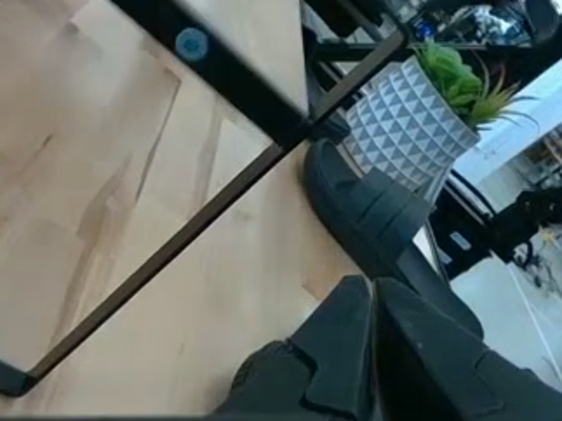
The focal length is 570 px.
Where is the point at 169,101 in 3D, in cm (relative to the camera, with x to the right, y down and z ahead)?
(-7.9, -7.8, 40.8)

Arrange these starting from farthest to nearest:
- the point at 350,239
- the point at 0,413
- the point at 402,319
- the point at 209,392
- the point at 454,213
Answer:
the point at 454,213 > the point at 350,239 > the point at 209,392 > the point at 0,413 > the point at 402,319

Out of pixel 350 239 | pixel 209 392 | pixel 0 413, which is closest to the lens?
pixel 0 413

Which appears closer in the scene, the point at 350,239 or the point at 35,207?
the point at 35,207

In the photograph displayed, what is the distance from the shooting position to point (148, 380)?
0.831 ft

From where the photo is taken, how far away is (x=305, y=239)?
1.434ft

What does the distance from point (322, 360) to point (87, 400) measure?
0.602 feet

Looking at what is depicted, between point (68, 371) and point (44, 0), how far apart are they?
0.251 m

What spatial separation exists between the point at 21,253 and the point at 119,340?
5.5cm

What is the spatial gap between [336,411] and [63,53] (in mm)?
344

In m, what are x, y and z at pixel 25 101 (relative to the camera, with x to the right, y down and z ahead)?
(-0.133, -0.057, 0.302)

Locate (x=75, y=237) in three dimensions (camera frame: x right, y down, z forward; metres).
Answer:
(-0.096, 0.013, 0.272)

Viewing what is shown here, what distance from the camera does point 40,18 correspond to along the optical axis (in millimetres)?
354

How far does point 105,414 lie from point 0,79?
180 millimetres

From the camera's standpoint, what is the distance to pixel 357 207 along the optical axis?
49.8 cm

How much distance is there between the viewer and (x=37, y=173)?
0.915 feet

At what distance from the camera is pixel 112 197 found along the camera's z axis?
30.5 centimetres

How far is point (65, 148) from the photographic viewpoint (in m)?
0.303

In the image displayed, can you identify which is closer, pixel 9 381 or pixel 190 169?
pixel 9 381

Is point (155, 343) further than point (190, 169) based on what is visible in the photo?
No

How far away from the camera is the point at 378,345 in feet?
0.294

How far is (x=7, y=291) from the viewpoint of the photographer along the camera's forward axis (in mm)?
231

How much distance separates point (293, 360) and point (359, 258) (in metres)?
0.417
